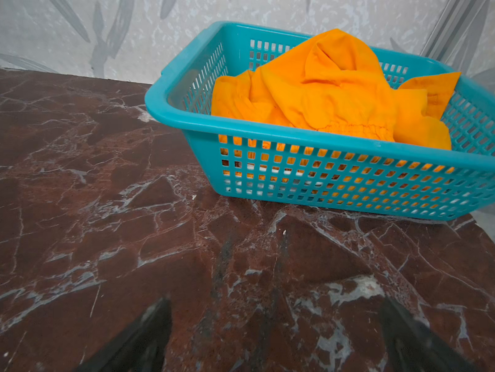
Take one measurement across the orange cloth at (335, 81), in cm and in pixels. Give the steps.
True size: about 27.3 cm
Endpoints: (256, 69), (449, 98)
Size in pixels = sqrt((449 - 256)^2 + (98 - 69)^2) = 195 px
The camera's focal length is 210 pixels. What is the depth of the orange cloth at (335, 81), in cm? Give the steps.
Depth = focal length * true size / size in pixels = 210 * 27.3 / 195 = 29.4 cm
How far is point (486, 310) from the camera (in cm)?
18.7
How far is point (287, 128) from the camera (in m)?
0.137
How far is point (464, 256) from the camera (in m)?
0.222
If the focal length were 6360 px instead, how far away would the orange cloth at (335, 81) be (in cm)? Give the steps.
Depth = focal length * true size / size in pixels = 6360 * 27.3 / 195 = 890.4 cm
